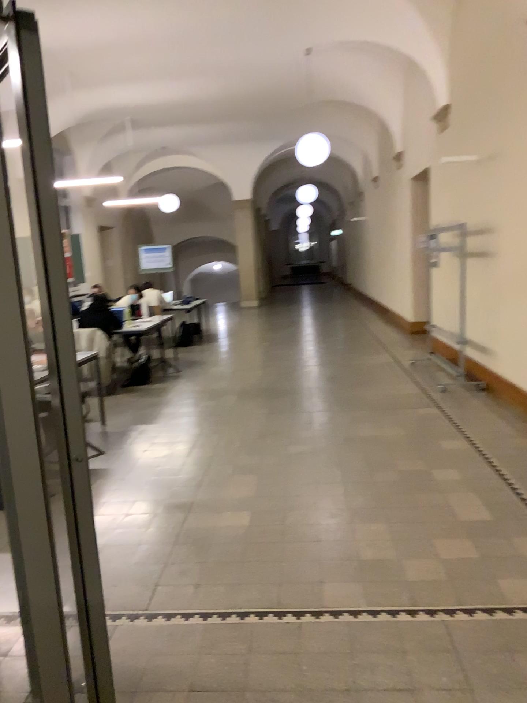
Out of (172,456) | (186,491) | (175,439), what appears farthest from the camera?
(175,439)

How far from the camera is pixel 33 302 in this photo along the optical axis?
132 cm

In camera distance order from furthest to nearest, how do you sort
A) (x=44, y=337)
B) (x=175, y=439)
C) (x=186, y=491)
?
(x=175, y=439)
(x=186, y=491)
(x=44, y=337)

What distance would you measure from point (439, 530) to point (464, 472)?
88 cm

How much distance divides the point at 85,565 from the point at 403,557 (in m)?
1.93

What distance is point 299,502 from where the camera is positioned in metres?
3.64

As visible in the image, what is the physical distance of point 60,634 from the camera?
4.39ft

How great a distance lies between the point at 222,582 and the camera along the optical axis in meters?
2.79

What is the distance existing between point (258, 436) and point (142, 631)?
2558mm

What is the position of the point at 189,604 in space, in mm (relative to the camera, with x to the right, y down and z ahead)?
(-329, 1175, 2625)

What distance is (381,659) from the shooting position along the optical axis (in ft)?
7.24

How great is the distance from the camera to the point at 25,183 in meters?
1.35

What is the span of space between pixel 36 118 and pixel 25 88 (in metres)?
0.07

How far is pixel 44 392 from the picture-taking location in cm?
130

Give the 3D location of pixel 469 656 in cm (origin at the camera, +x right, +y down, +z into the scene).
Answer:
(78, 118, 219)

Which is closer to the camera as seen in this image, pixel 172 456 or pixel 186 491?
pixel 186 491

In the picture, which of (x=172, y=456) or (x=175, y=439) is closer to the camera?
(x=172, y=456)

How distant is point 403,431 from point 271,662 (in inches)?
114

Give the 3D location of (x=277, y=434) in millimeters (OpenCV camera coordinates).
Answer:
(127, 769, 4965)

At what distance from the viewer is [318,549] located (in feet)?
10.0

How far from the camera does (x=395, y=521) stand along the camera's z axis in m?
3.33

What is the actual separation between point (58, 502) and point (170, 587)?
165cm
